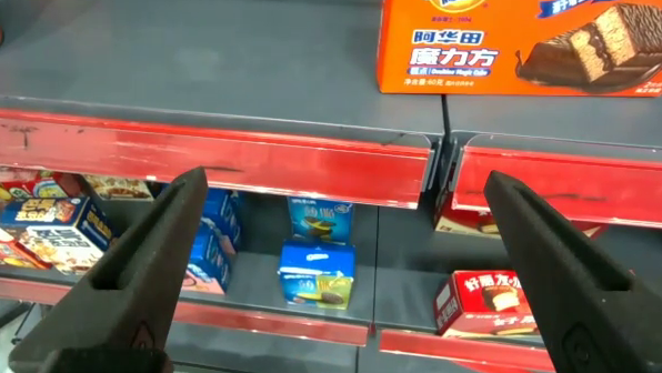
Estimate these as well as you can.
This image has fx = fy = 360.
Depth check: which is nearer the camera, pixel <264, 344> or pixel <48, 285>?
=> Pixel <48, 285> sits closer.
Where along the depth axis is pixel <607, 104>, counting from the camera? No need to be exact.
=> It's 23cm away.
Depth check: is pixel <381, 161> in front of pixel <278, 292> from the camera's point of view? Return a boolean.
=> True
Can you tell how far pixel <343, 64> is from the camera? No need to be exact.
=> Around 26cm.
